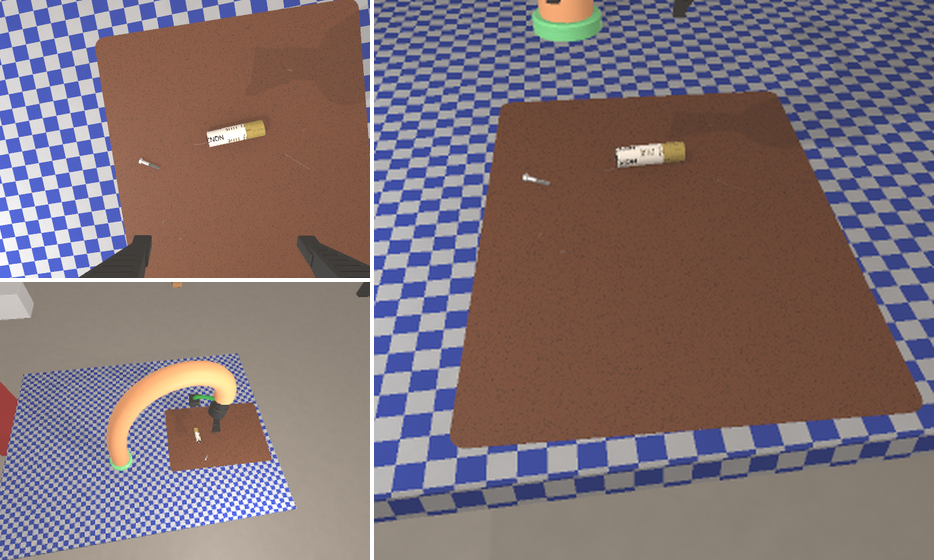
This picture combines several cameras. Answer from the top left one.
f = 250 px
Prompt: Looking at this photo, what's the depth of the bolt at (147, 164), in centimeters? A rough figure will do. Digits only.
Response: 31

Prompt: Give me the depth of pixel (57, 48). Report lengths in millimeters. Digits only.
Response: 307

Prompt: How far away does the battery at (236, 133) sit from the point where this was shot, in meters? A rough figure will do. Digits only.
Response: 0.28

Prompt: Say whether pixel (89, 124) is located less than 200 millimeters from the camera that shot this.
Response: no

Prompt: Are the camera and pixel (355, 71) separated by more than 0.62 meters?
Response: no

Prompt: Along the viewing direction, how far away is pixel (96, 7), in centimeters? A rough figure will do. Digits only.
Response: 30

